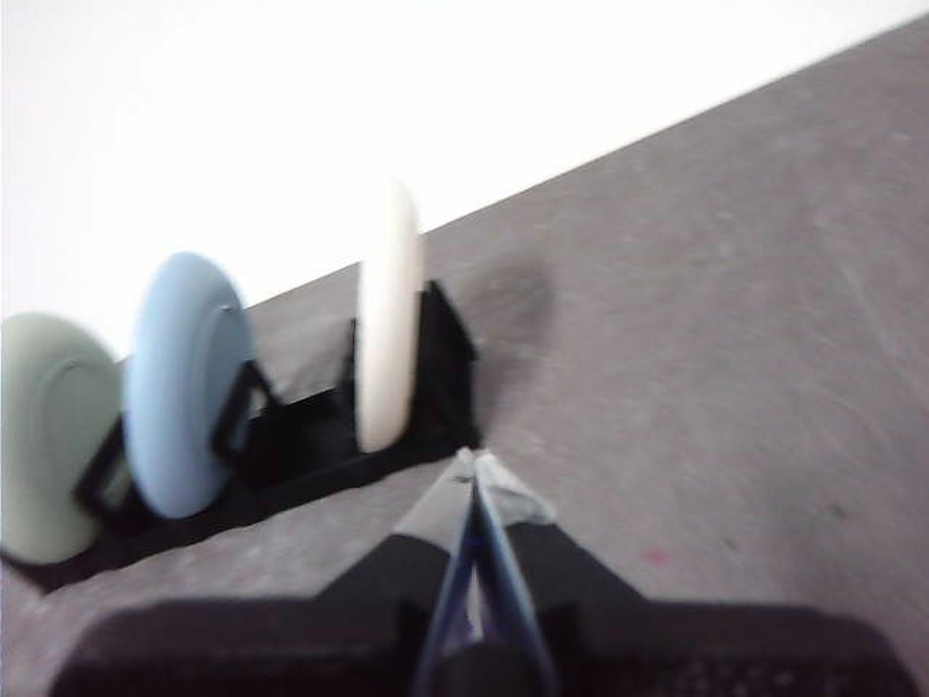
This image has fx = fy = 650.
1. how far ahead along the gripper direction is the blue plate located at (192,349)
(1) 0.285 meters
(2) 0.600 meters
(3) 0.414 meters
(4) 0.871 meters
(1)
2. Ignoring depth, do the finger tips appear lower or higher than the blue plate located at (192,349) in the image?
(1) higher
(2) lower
(2)
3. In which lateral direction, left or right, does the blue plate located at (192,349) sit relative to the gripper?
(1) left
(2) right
(1)
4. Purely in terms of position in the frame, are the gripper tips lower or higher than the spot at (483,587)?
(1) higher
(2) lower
(1)
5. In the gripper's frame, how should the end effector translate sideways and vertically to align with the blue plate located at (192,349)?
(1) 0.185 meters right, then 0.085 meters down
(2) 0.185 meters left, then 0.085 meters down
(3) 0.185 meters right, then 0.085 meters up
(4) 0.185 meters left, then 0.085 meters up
(2)
